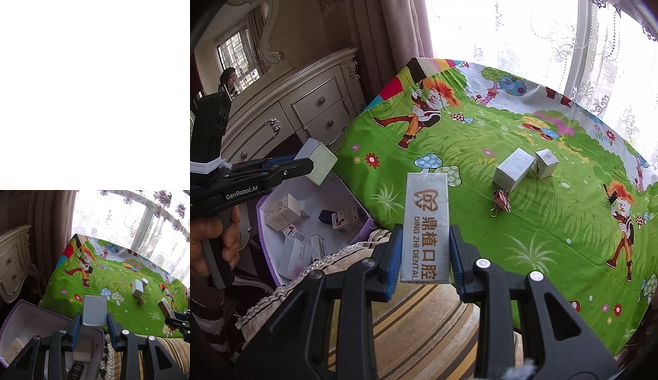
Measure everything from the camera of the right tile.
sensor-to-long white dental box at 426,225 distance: 113 mm.
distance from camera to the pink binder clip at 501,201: 262 mm.
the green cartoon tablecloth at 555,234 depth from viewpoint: 237 mm.
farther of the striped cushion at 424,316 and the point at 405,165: The point at 405,165.
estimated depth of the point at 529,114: 465 mm.
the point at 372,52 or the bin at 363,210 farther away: The point at 372,52.
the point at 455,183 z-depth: 318 mm.
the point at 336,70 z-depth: 553 mm.
